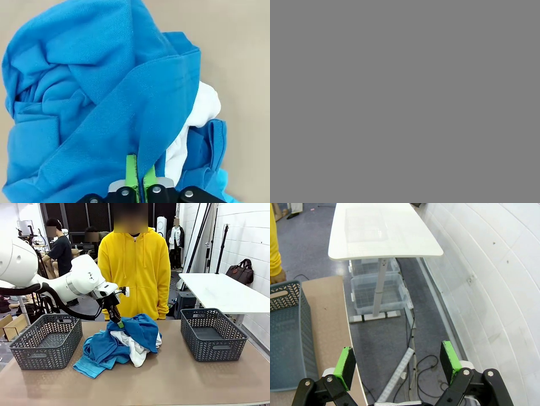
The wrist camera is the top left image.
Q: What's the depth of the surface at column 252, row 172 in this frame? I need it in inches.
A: 11.6 in
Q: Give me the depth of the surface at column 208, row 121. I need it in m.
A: 0.223 m
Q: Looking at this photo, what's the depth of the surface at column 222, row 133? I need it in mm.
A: 223 mm
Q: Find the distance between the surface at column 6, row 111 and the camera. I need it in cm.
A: 29.9 cm
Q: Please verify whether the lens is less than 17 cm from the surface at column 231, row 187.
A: no
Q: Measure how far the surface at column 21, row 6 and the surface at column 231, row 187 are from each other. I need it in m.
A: 0.491 m
